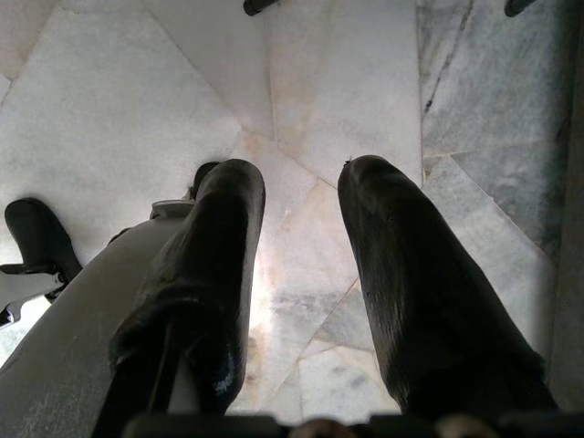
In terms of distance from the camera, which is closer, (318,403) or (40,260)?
(40,260)

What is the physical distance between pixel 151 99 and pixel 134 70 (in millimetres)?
50

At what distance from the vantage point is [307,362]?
0.72 meters

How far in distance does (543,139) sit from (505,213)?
0.15 m

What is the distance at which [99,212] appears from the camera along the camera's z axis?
24.45 inches

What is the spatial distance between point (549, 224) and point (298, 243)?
0.51 meters

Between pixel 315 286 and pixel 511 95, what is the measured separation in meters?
0.51

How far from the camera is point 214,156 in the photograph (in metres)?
0.62

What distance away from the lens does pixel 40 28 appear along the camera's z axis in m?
0.56

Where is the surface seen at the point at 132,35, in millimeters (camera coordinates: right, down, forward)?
(-251, -288, 578)

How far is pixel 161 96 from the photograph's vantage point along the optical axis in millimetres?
597

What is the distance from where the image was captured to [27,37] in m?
0.56

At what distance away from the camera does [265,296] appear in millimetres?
688

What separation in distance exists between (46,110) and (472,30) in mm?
729

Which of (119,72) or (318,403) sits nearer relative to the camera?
(119,72)

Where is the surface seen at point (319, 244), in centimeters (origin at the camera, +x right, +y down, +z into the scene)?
(5.3, 5.1, 68.0)

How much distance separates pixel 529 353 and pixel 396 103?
0.64 m

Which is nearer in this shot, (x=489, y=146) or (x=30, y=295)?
(x=30, y=295)

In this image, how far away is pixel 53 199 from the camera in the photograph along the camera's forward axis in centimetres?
60.7

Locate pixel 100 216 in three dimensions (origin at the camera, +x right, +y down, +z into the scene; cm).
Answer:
(-32.4, 0.0, 62.3)

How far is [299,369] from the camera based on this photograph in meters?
0.73
